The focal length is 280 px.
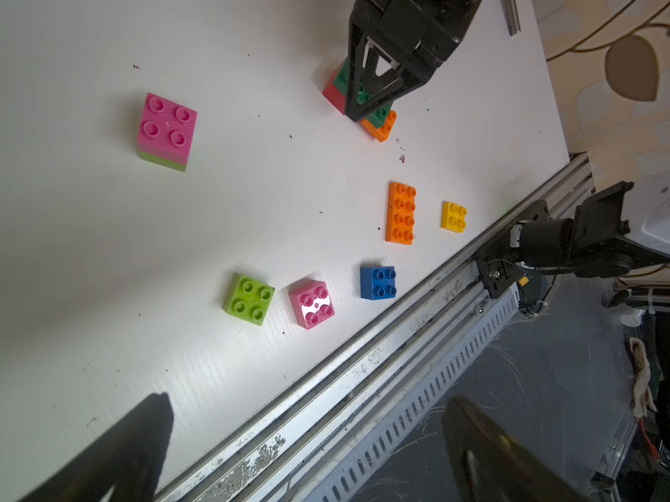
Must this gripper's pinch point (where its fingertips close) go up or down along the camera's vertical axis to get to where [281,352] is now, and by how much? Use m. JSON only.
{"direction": "down", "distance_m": 0.037}

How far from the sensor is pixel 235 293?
8.49 inches

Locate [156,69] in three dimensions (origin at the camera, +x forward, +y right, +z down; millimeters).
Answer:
(203, -140, -133)

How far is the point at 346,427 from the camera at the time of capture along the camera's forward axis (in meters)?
0.285

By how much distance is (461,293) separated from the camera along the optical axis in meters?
0.396

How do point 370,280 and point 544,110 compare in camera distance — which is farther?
point 544,110

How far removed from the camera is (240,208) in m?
0.235

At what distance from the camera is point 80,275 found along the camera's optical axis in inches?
6.88

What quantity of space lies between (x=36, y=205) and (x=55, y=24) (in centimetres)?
11.8

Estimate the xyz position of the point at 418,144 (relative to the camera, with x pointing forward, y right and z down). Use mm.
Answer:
(353, 99, -121)

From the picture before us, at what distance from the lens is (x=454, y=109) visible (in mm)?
392

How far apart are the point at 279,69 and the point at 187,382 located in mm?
271

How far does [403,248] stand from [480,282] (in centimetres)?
14.8

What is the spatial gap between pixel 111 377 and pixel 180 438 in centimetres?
6.9

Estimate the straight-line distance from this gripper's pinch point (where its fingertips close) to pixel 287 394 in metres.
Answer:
0.180

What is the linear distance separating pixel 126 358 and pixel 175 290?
55mm

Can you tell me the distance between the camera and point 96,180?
181 millimetres

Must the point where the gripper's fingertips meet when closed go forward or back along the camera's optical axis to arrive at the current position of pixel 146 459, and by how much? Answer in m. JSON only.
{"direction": "back", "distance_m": 0.019}

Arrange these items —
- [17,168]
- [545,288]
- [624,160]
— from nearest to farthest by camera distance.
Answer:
[17,168], [545,288], [624,160]

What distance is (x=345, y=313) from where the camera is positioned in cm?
29.2

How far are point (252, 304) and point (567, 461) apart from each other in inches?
24.25

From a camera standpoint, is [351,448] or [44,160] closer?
[44,160]

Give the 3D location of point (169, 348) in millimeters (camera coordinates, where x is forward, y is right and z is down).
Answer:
(203, -128, 71)

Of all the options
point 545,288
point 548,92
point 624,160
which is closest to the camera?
point 545,288

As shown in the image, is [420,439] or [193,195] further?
[420,439]

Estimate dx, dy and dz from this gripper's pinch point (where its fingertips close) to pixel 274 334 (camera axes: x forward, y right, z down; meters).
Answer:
(0.155, -0.045, 0.021)

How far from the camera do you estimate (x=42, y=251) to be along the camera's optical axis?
0.164 metres
